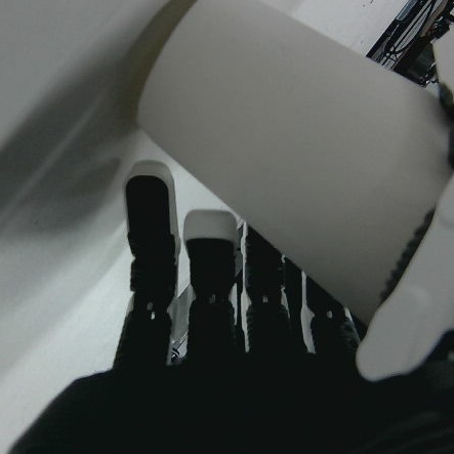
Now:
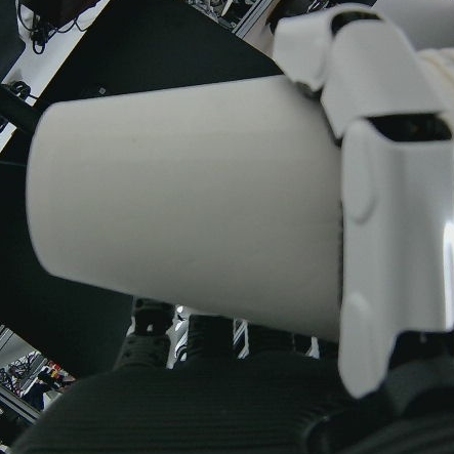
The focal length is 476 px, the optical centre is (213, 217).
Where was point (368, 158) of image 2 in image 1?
moved
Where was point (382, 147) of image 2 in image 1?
moved
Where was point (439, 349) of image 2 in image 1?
on the gripper
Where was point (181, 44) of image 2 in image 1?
hidden
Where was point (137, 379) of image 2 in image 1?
on the gripper
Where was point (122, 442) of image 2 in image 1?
on the gripper
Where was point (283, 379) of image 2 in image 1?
on the gripper
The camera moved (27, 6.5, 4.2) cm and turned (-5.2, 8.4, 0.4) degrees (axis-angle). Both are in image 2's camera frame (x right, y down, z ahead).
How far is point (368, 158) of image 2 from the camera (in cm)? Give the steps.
Same point in image 1: it moved, so can't triangulate
Depth by eye ≈ 7.8 cm
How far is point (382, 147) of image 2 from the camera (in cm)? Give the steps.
Same point in image 1: it moved, so can't triangulate
Depth by eye ≈ 7.6 cm
